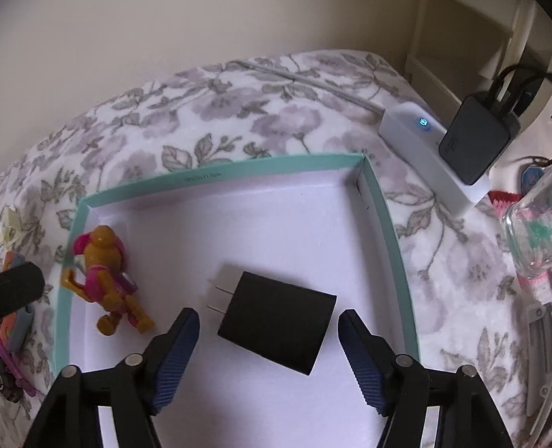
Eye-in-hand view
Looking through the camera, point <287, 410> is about 10.9 cm away.
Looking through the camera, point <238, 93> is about 25.0 cm away.
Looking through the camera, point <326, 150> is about 20.1 cm away.
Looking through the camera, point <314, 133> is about 21.1 cm away.
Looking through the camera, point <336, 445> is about 9.6 cm away.
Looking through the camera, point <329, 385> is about 11.5 cm away.
